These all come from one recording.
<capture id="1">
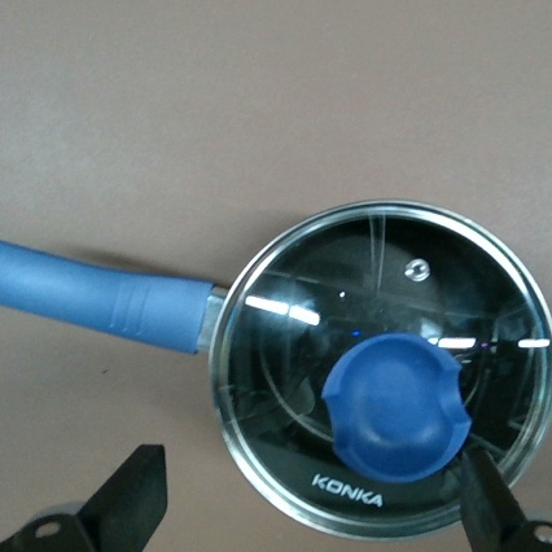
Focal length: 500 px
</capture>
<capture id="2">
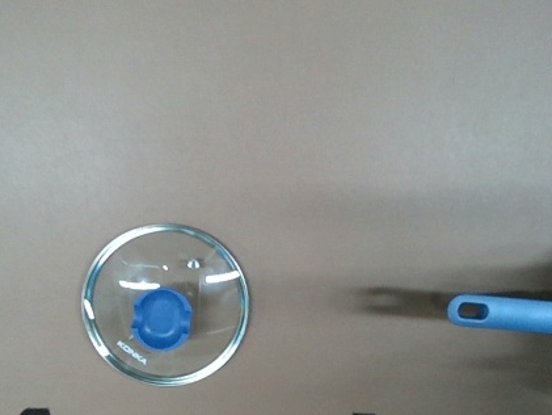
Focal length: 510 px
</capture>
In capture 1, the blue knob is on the right.
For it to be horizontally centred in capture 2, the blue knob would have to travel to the right.
